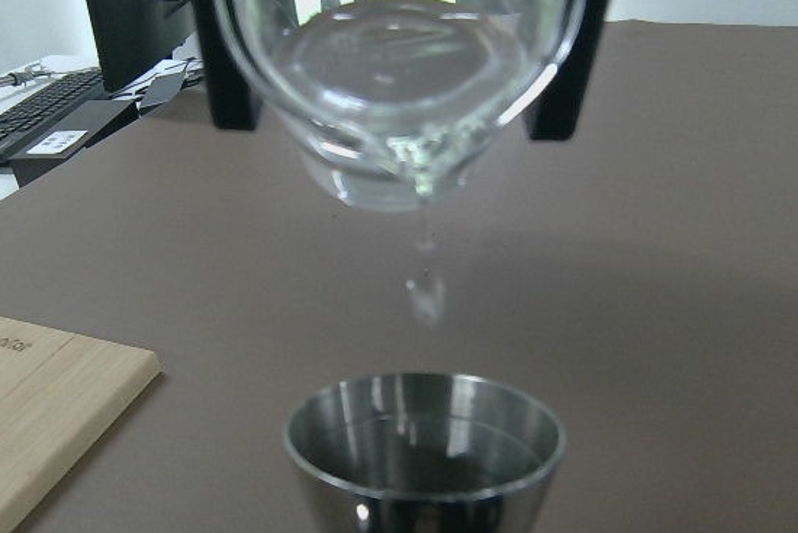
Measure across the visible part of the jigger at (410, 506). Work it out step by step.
Actual span: about 4.0 cm
Opposite edges: (309, 506), (541, 506)
Apparent span = 541 - 309 = 232 px
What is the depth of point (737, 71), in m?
0.896
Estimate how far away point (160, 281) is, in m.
0.537
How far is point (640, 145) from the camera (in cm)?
71.3
